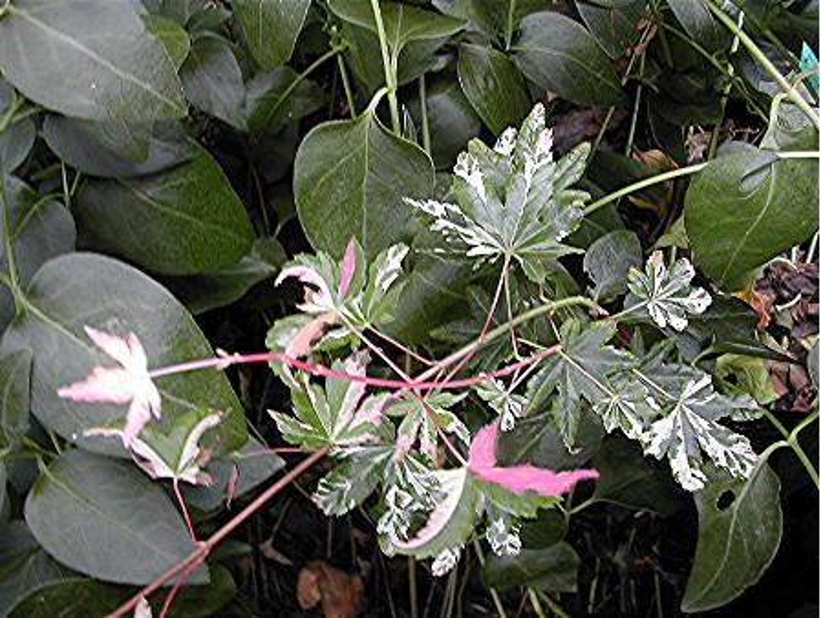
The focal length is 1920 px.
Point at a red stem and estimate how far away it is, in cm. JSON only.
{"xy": [350, 375], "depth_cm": 55.0}
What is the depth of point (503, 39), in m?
0.763
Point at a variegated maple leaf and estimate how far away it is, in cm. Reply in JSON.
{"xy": [470, 494], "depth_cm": 54.5}
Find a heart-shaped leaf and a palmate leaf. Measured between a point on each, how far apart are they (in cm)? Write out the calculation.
Heart-shaped leaf: pixel (106, 520), depth ≈ 66.3 cm
Palmate leaf: pixel (511, 200), depth ≈ 60.5 cm
Offset in the image plane ≈ 17.4 cm
Depth offset = 66.3 - 60.5 = 5.8 cm
Total distance = sqrt(offset in the image plane^2 + depth offset^2) = sqrt(17.4^2 + 5.8^2) = 18.3 cm
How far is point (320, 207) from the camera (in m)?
0.674
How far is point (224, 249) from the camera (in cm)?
72.1
